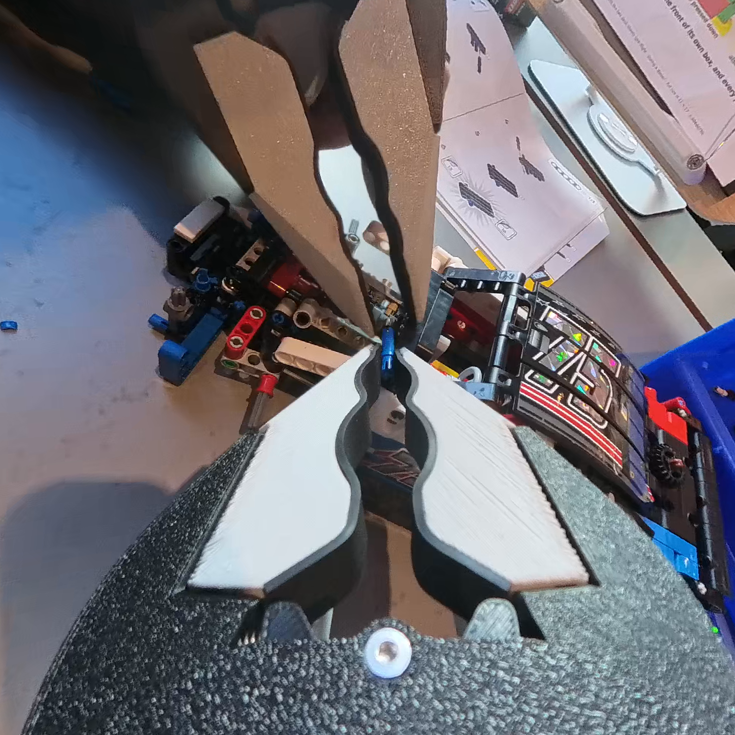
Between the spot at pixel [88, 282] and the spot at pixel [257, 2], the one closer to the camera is the spot at pixel [257, 2].
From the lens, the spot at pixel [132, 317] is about 7.0 inches away.
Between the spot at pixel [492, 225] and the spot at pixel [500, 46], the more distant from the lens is the spot at pixel [500, 46].
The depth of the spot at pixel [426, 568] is 2.8 inches.
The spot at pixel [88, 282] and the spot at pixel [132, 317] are 0.9 inches apart.
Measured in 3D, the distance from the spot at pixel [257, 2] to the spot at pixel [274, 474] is 5.6 inches.
